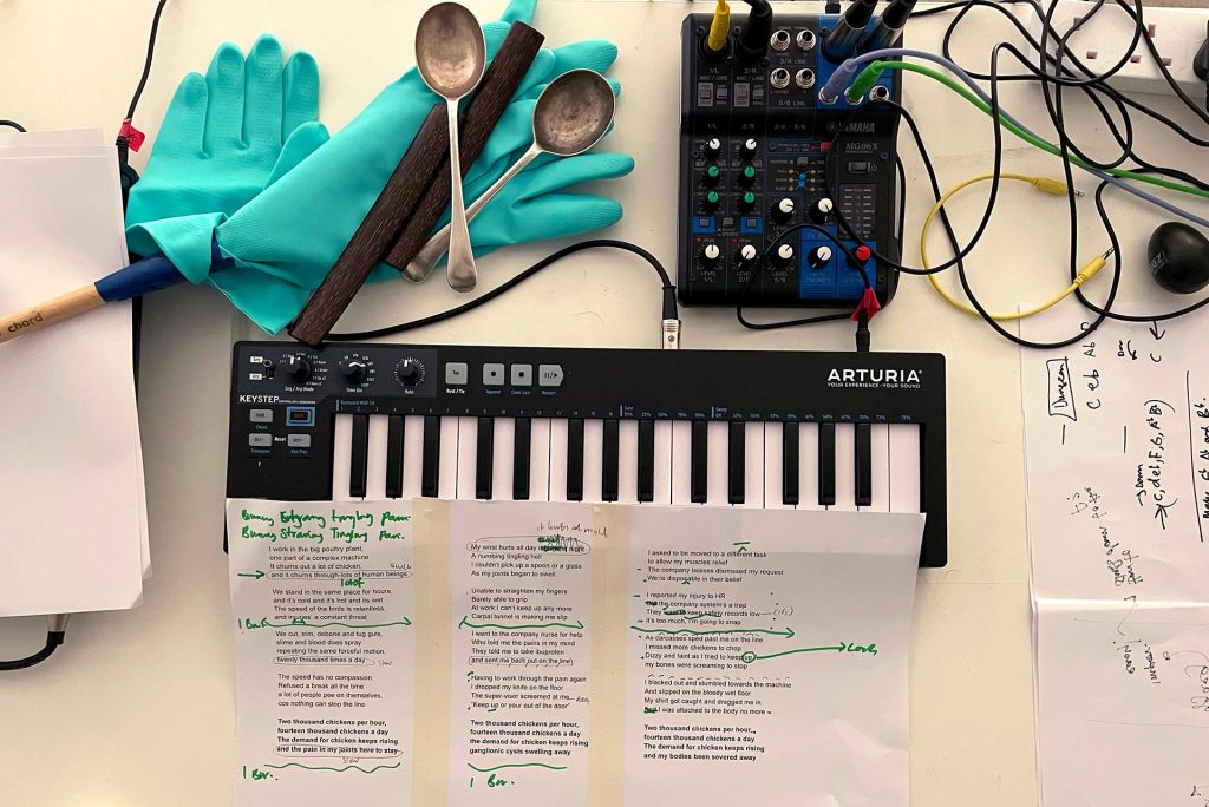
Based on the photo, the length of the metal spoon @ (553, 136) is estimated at 19.0 centimeters.
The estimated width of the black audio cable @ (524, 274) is 0.5 centimeters.
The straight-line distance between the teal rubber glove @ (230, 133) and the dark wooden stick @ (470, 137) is 16.9 centimeters.
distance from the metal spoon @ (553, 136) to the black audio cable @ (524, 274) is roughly 9.6 centimeters
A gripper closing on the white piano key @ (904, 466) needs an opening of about 1.9 centimeters.
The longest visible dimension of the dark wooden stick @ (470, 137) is 18.6 centimeters.
